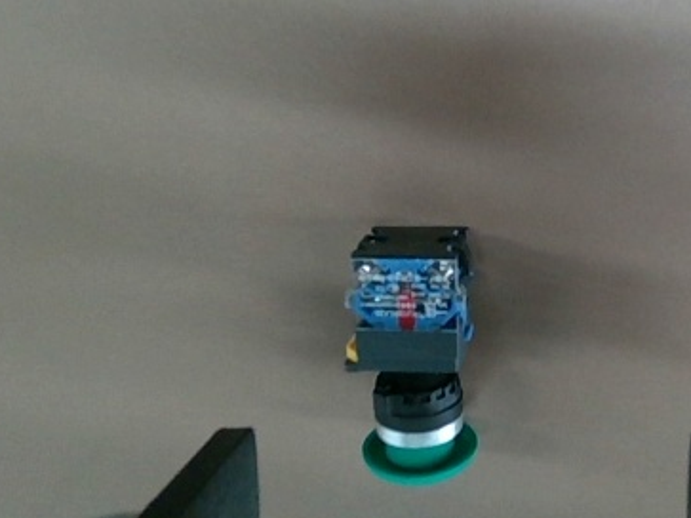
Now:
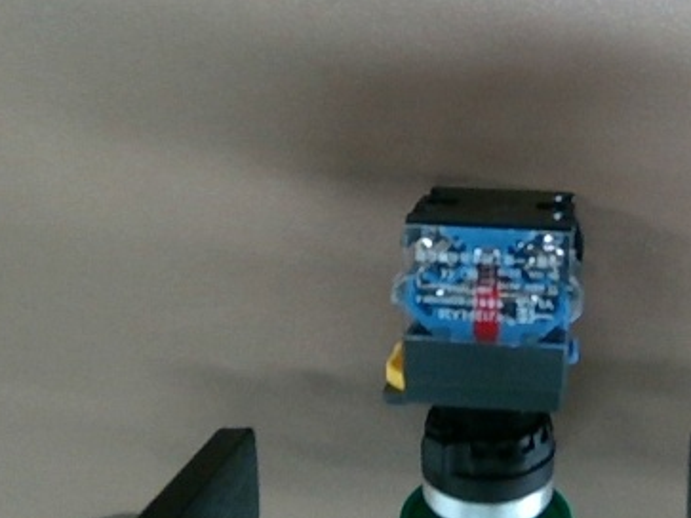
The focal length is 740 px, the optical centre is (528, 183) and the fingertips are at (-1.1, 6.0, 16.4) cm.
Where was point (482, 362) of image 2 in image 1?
[406, 343]
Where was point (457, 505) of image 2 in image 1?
[398, 435]
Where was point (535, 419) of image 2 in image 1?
[445, 377]
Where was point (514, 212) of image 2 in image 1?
[423, 246]
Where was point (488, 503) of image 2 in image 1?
[418, 432]
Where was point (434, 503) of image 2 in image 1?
[383, 435]
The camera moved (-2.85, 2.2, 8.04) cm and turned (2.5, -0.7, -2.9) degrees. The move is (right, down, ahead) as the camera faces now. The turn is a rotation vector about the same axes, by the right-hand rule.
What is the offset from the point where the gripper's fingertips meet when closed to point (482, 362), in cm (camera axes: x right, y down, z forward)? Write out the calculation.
Same point in image 1: (406, 343)
Lens distortion: small
Without the rotation = (406, 343) rotated by (-2.5, 0.7, 2.9) degrees = (405, 371)
Disparity in x = 405 - 482 = -77 px
Pixels from centre = 405 - 528 = -123 px
Depth = (focal length × move right - pixels from centre × move ahead) / disparity = (740 × (-2.85) - (-123) × 8.04) / (-77) = (-2109 - (-988.92)) / (-77) = -1120.08 / (-77) = 14.5 cm
Right of the camera = (x - centre x) × depth / focal length = (482 - 528) × 14.5 / 740 = -0.9 cm
Down from the camera = (y - centre y) × depth / focal length = (362 - 183) × 14.5 / 740 = 3.5 cm
Offset = (right, down, depth) - fingertips = (-0.9, 3.5, 14.5) - (-1.1, 6.0, 16.4) = (0.2, -2.5, -1.9) cm
Would the fingertips close on that exact spot? no
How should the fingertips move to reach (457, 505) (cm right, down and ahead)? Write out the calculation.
Same point in image 1: (398, 435)
Lens distortion: small
Without the rotation = (398, 435) rotated by (-2.5, 0.7, 2.9) degrees = (392, 464)
Disparity in x = 392 - 457 = -65 px
Pixels from centre = 392 - 528 = -136 px
Depth = (focal length × move right - pixels from centre × move ahead) / disparity = (740 × (-2.85) - (-136) × 8.04) / (-65) = (-2109 - (-1093.44)) / (-65) = -1015.56 / (-65) = 15.6 cm
Right of the camera = (x - centre x) × depth / focal length = (457 - 528) × 15.6 / 740 = -1.5 cm
Down from the camera = (y - centre y) × depth / focal length = (505 - 183) × 15.6 / 740 = 6.8 cm
Offset = (right, down, depth) - fingertips = (-1.5, 6.8, 15.6) - (-1.1, 6.0, 16.4) = (-0.4, 0.8, -0.8) cm
Would the fingertips close on that exact spot? yes
